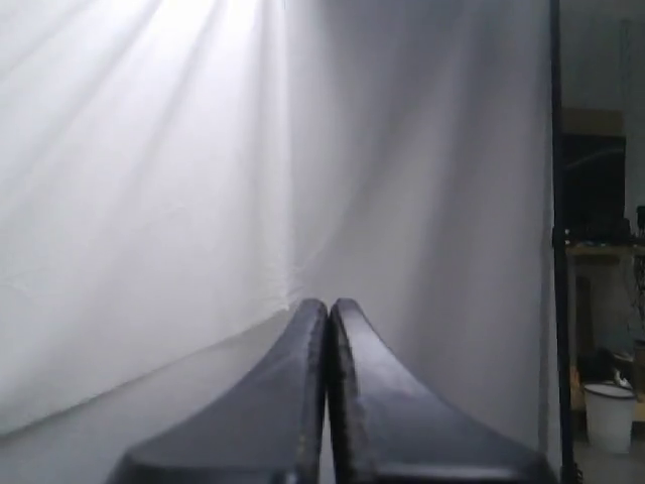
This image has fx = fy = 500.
distance from camera to the dark pole at (556, 202) - 95.8 cm
d(the white curtain at (203, 151), point (29, 329)) - 39.7 cm
point (470, 191) depth (from camera) - 96.4 cm
